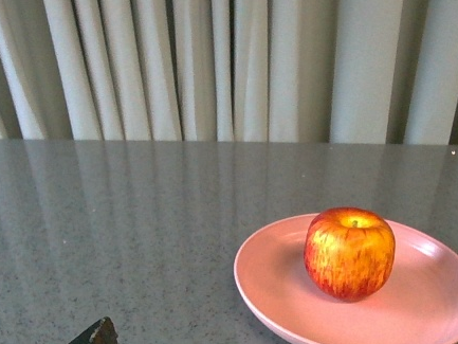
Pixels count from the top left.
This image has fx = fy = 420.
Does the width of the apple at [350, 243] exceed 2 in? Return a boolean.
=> true
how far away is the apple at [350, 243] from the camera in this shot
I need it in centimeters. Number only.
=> 31.0
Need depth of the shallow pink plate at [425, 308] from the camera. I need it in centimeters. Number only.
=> 33.3
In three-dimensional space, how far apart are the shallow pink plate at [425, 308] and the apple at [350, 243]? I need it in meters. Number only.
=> 0.087
